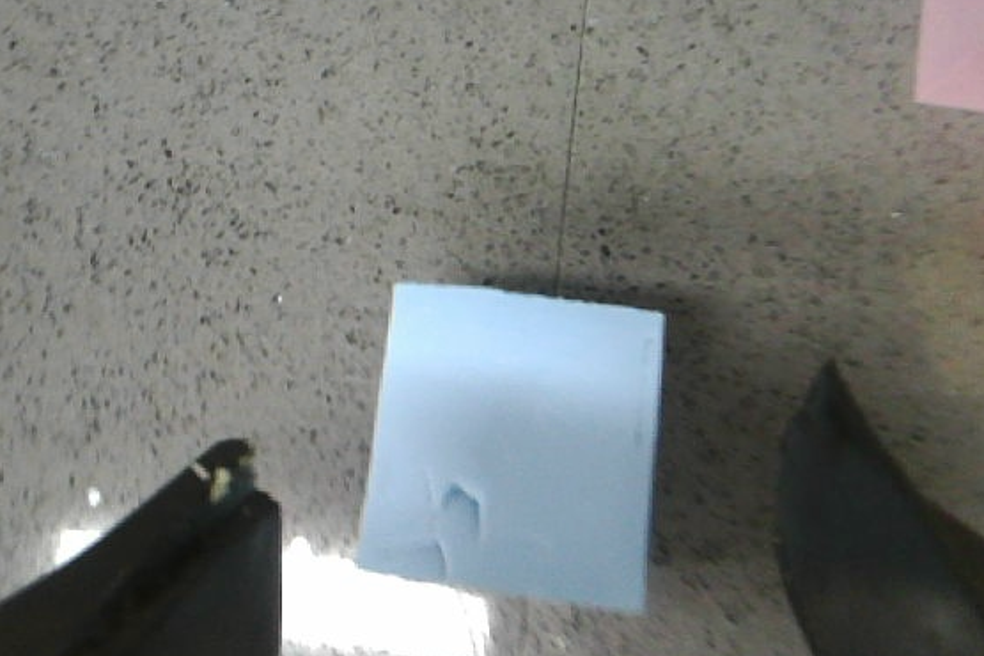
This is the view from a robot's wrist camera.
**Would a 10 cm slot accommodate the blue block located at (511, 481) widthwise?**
Yes

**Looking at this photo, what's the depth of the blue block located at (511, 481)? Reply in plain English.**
Along the camera's viewing axis, the blue block located at (511, 481) is 18.2 cm out.

